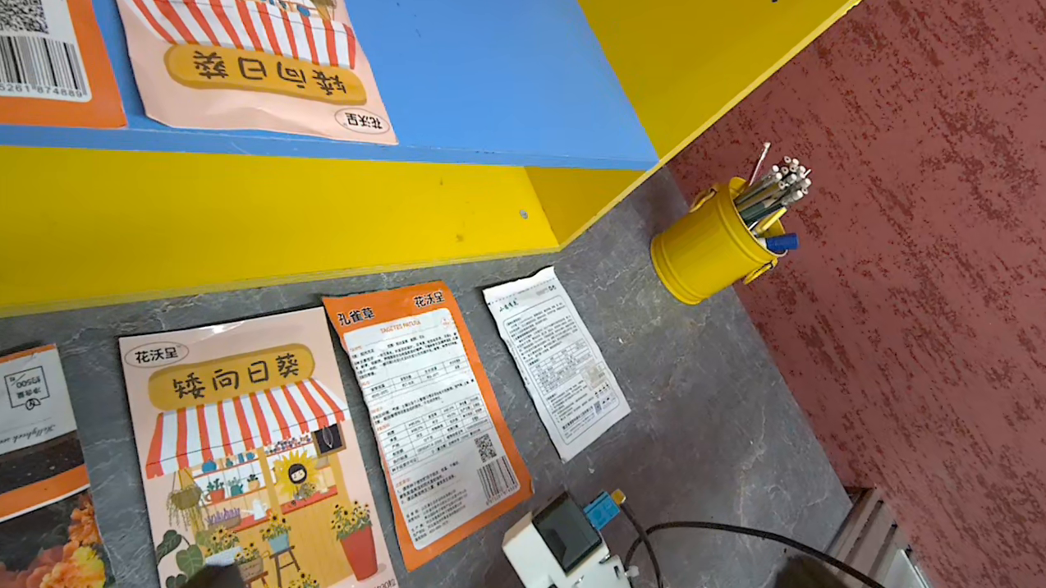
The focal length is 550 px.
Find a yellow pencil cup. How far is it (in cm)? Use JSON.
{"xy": [708, 251], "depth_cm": 60.2}
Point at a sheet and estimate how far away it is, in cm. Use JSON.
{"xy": [445, 443], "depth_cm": 38.3}
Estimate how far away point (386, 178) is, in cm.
45.0
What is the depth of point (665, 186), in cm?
75.8
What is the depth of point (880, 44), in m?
0.65
